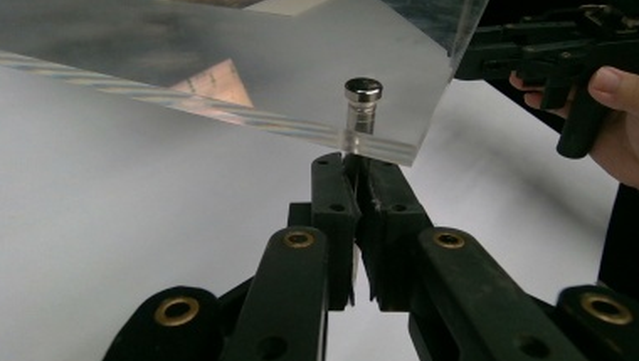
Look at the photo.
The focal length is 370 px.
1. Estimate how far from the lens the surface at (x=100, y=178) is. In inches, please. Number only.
7.4
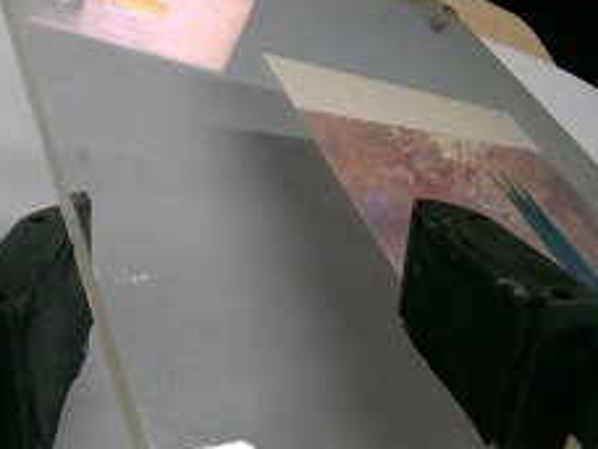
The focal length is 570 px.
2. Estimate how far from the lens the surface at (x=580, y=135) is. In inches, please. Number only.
15.3
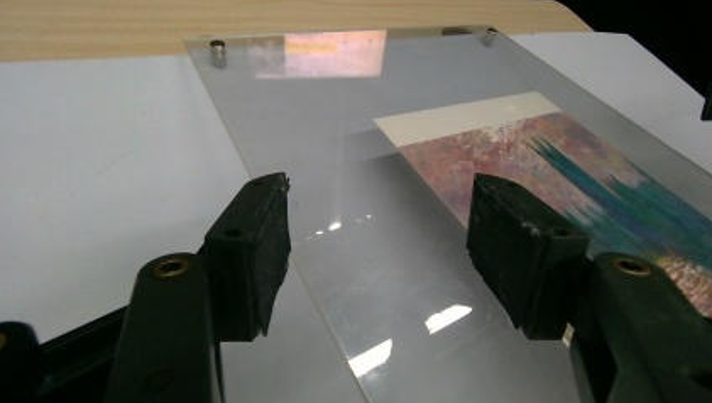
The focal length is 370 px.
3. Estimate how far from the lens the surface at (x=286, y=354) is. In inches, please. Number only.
5.3
